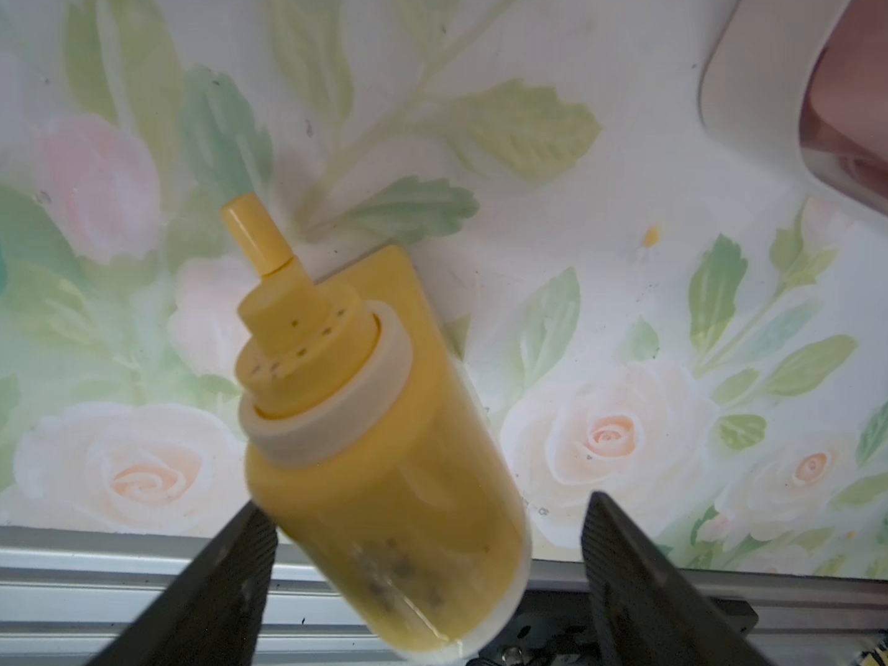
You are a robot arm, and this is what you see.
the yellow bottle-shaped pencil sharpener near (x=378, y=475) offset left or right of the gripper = left: 0.9 centimetres
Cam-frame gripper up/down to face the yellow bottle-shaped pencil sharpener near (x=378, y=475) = up
